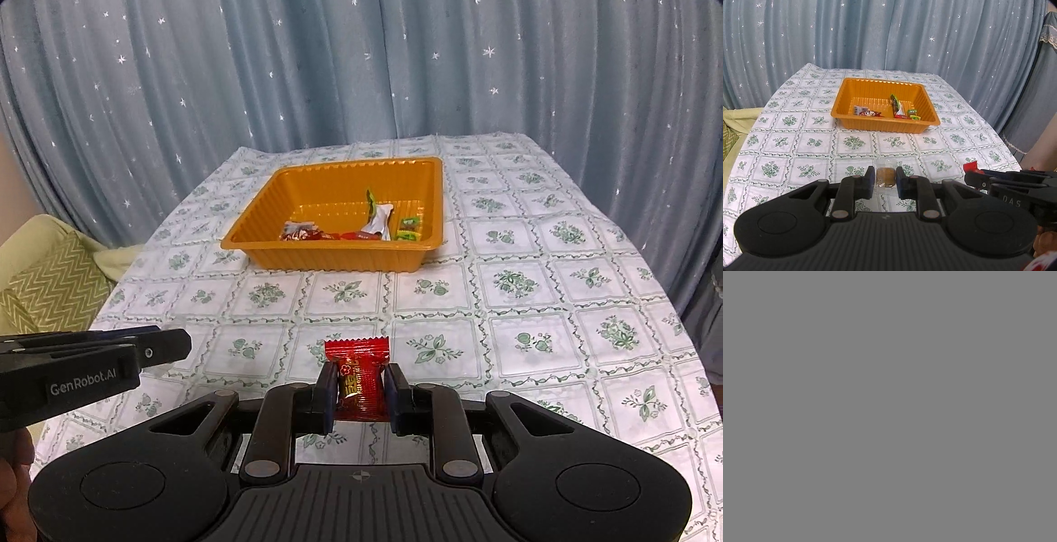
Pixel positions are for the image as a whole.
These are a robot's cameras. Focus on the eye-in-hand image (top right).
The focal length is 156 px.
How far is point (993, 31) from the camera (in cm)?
66.0
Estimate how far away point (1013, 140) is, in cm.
105.1
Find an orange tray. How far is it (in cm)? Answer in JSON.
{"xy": [848, 88], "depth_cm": 48.9}
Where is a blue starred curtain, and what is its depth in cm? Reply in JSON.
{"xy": [890, 33], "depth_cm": 69.4}
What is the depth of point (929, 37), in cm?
73.1
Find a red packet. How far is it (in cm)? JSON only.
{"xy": [970, 166], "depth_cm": 18.9}
